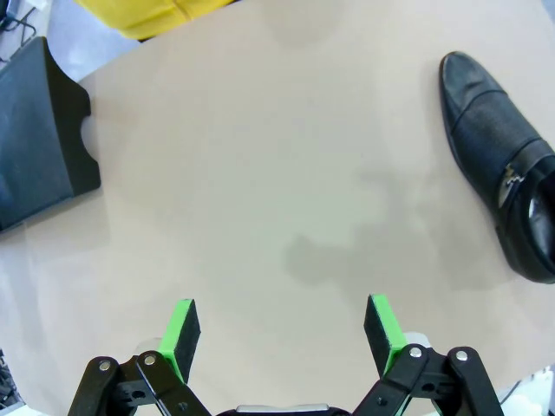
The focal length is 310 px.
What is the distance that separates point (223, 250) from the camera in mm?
365

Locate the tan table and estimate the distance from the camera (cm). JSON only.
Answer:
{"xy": [259, 173], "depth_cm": 35.7}

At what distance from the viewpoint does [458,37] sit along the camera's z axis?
1.005 ft

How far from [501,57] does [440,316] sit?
0.34 meters

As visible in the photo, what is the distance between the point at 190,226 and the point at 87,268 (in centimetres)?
19.5

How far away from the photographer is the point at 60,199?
34.7 centimetres

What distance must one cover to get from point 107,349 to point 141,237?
195 mm

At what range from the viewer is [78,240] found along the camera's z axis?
16.23 inches

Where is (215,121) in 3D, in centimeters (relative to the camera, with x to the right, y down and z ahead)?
(-7.6, -11.4, 36.8)

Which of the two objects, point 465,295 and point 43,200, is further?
point 43,200

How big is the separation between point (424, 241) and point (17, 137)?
560mm

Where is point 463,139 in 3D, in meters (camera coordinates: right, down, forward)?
(0.197, -0.080, 0.287)

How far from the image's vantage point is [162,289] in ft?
1.25

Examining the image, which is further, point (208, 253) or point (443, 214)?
point (208, 253)

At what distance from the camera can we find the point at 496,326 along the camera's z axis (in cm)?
29.9

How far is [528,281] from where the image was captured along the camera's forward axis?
0.955 feet

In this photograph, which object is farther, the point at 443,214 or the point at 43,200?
the point at 43,200

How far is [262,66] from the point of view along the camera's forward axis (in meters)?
0.36
